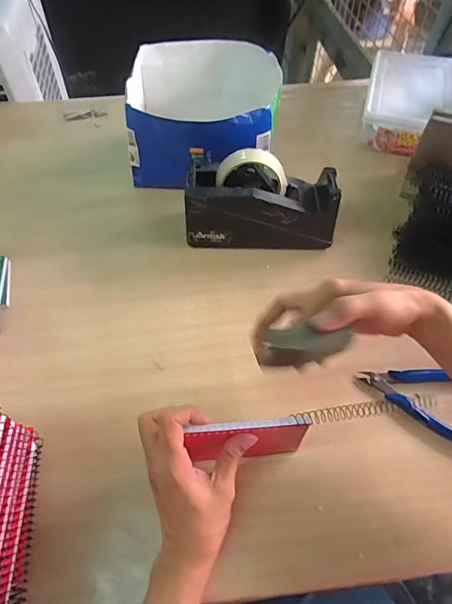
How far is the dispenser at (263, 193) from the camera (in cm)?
55.5
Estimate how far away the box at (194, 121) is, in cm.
64.5
